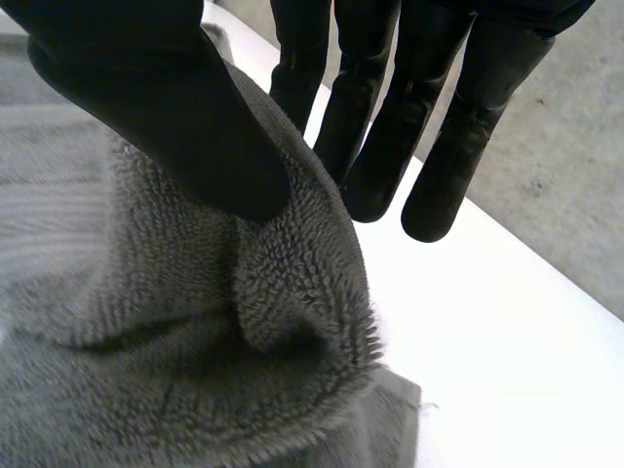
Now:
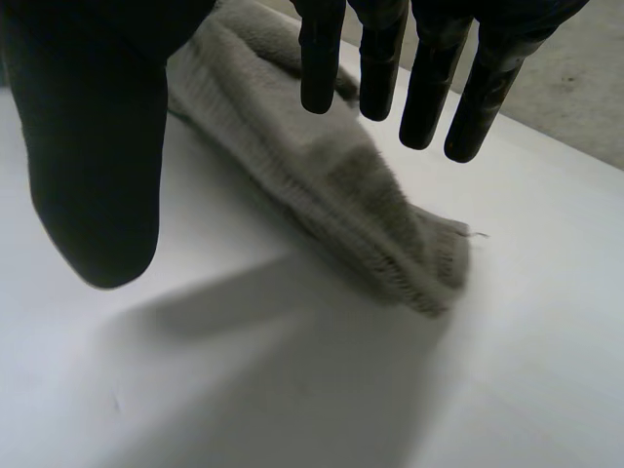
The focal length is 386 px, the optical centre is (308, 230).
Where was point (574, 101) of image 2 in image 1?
[540, 207]
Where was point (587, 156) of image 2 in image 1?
[543, 262]
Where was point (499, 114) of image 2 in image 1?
[470, 202]
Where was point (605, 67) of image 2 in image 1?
[571, 183]
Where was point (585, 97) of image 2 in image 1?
[550, 206]
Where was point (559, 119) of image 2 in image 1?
[523, 219]
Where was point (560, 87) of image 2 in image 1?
[529, 190]
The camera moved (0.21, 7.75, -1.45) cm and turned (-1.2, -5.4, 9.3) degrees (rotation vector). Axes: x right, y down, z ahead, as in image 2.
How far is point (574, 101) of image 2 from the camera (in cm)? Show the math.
Same point in image 1: (540, 207)
Lens distortion: small
Corrected for the turn = (540, 207) rotated by (1.2, 5.4, -9.3) degrees = (585, 154)
Disparity in y = 154 - 101 = 53 px
Pixels from centre = 154 - 230 = -76 px
Depth = (focal length * move down - pixels from centre * move ahead) / disparity = (386 * 7.75 - (-76) * (-1.45)) / 53 = (2991.5 - 110.2) / 53 = 2881.3 / 53 = 54.4 cm
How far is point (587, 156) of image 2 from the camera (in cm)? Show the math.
Same point in image 1: (543, 262)
Lens distortion: small
Corrected for the turn = (543, 262) rotated by (1.2, 5.4, -9.3) degrees = (597, 212)
Disparity in y = 212 - 156 = 56 px
Pixels from centre = 212 - 230 = -18 px
Depth = (focal length * move down - pixels from centre * move ahead) / disparity = (386 * 7.75 - (-18) * (-1.45)) / 56 = (2991.5 - 26.1) / 56 = 2965.4 / 56 = 53.0 cm
